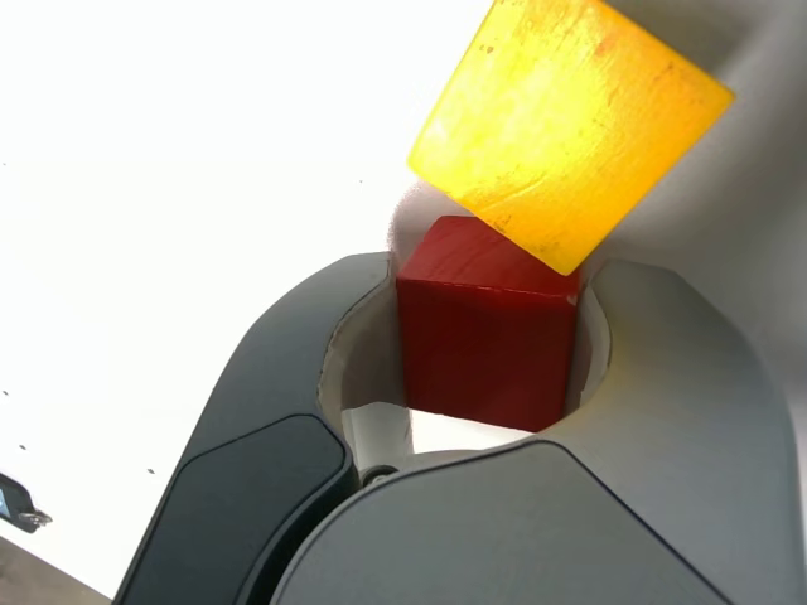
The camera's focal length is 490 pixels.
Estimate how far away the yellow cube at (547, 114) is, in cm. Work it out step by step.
Real span ~ 4.0 cm
Edge pixels: (464, 56), (651, 186)
Span in the image = sqrt((651 - 464)**2 + (186 - 56)**2) = 228 px
Distance from the camera = focal length * real span / span in the image = 490 * 4.0 / 228 = 8.6 cm
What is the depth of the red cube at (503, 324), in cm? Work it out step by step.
Real span ~ 3.8 cm
Edge pixels: (399, 308), (573, 335)
Span in the image = sqrt((573 - 399)**2 + (335 - 308)**2) = 176 px
Distance from the camera = focal length * real span / span in the image = 490 * 3.8 / 176 = 10.6 cm
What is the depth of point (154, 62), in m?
0.150
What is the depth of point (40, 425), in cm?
31.2
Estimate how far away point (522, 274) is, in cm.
10.6
